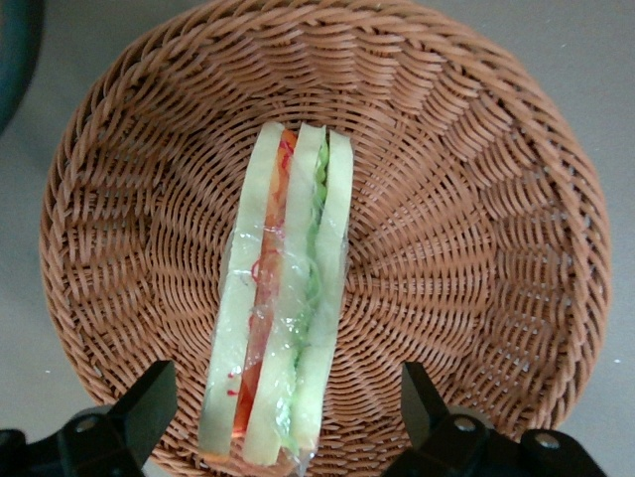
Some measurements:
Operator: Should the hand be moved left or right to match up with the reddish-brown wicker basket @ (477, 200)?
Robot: right
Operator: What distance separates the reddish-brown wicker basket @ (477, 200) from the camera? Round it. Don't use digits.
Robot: eight inches
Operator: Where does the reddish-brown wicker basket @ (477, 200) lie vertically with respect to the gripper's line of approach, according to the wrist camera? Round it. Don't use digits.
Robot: up: three inches
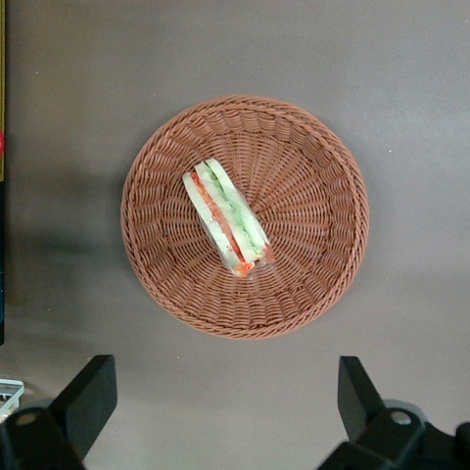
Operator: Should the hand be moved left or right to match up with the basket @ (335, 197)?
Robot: right
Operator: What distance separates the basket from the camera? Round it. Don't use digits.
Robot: eighteen inches
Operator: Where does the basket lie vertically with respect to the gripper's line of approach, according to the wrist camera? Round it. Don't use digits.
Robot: up: two inches
